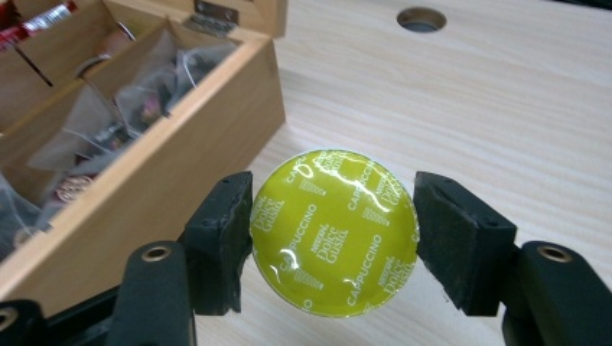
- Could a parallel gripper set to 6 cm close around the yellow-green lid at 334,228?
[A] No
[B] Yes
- [B] Yes
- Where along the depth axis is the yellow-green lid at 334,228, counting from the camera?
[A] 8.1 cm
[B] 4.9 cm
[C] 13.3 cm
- [A] 8.1 cm
